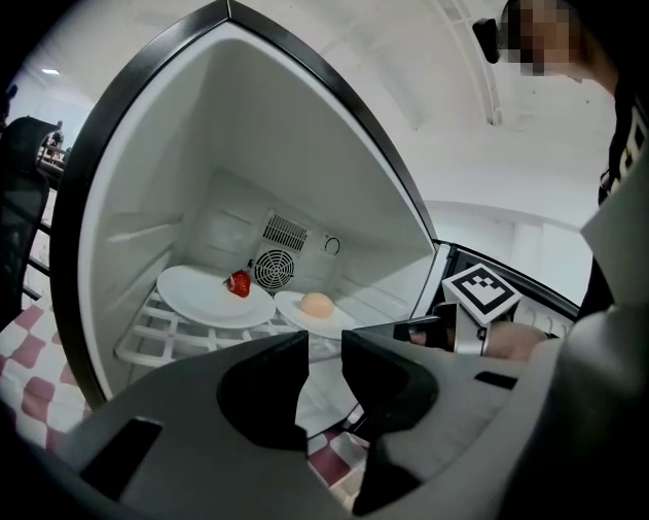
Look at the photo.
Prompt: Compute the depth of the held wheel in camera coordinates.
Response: no held wheel visible

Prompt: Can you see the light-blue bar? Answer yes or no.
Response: no

Prompt: Estimate the distance from the camera to the surface at x=375, y=224.
Response: around 23.4 centimetres

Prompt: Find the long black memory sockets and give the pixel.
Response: not in frame

Prompt: How far apart are the fan grille seen at x=272, y=269 and the surface at x=379, y=305 in real space, point to point?
Response: around 22.2 centimetres

